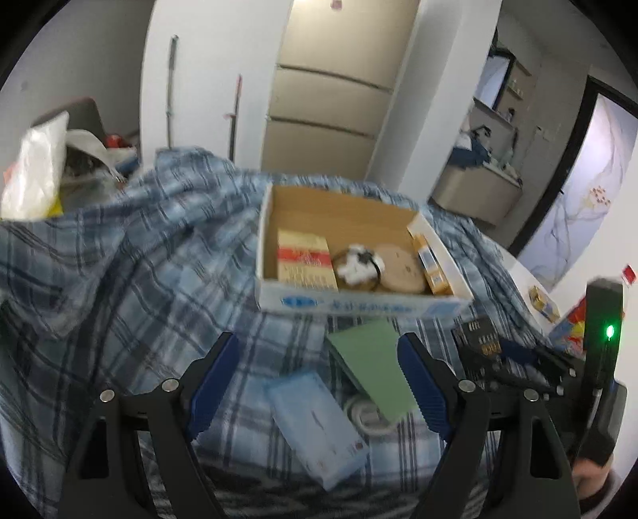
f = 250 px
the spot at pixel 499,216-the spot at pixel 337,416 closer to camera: The spot at pixel 337,416
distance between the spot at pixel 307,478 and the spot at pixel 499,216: 2055 millimeters
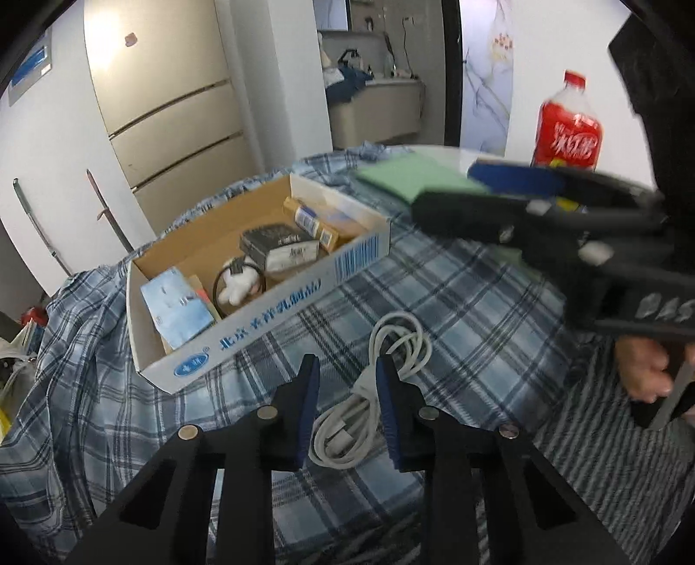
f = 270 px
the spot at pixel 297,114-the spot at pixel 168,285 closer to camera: The spot at pixel 168,285
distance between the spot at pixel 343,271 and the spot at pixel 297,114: 1227 millimeters
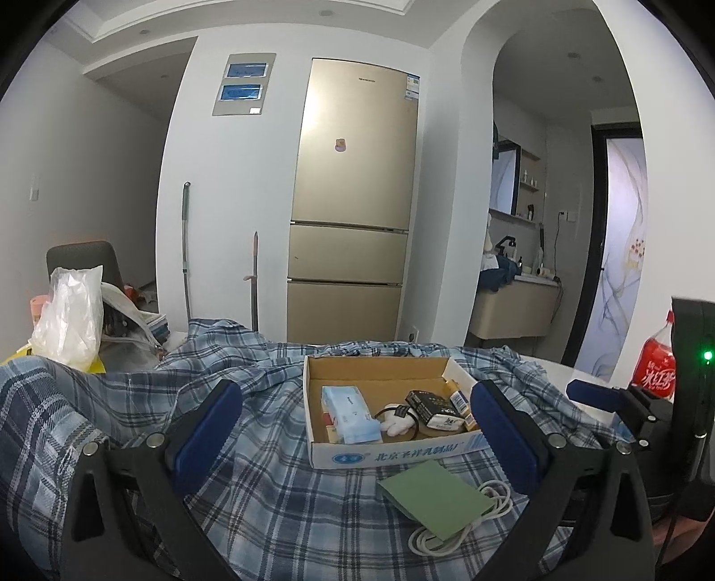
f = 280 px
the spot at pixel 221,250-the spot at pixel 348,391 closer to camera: The spot at pixel 348,391
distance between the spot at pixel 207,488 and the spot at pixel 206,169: 1711 millimeters
